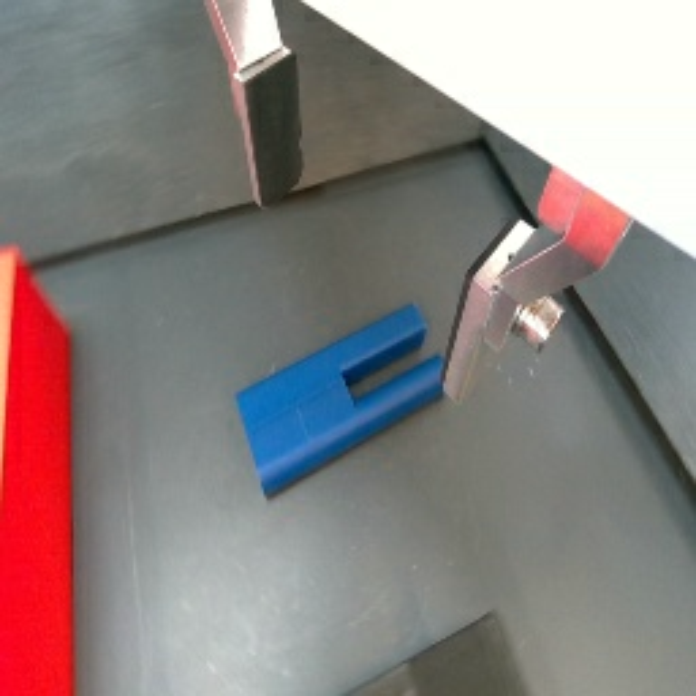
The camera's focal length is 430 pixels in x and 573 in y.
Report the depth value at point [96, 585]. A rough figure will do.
18 centimetres
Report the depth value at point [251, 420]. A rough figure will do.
20 centimetres
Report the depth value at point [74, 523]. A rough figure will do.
19 centimetres
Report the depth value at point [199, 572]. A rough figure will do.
18 centimetres
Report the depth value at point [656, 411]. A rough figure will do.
21 centimetres
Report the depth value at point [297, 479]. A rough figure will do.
20 centimetres
